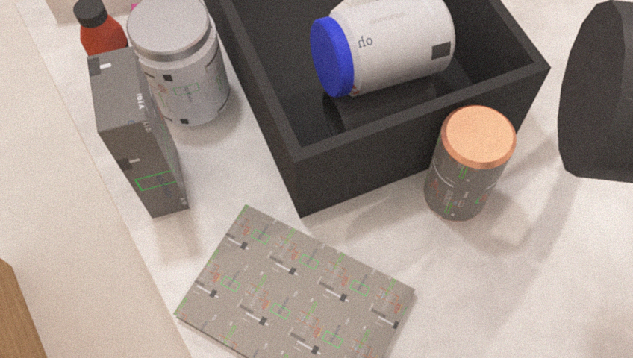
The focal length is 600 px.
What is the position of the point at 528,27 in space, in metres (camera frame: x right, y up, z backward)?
(0.262, 0.187, -0.744)

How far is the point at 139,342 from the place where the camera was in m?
1.172

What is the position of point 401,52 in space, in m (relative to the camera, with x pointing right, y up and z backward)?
(0.080, 0.118, -0.566)

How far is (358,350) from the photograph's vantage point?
0.552m

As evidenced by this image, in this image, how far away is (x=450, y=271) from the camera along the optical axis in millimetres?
601

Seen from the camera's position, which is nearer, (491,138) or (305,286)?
(491,138)

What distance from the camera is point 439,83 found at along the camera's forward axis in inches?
27.70

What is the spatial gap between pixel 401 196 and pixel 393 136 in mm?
104

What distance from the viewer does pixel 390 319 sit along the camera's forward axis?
1.854ft

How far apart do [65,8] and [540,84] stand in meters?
0.560

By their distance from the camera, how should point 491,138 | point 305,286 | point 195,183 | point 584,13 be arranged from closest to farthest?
point 491,138
point 305,286
point 195,183
point 584,13

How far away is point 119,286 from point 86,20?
757mm

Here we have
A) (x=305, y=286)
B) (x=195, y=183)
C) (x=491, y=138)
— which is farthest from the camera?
(x=195, y=183)

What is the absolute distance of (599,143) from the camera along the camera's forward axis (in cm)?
32.0

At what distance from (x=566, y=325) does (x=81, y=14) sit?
0.556 m

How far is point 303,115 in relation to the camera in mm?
686

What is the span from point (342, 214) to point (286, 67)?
20.1 cm

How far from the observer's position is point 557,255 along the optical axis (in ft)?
1.989

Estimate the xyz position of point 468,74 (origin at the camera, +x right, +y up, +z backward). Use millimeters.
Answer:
(177, 122, -704)

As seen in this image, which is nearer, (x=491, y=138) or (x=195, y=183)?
(x=491, y=138)

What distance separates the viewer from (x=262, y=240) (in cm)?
60.4

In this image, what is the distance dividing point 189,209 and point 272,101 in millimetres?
162
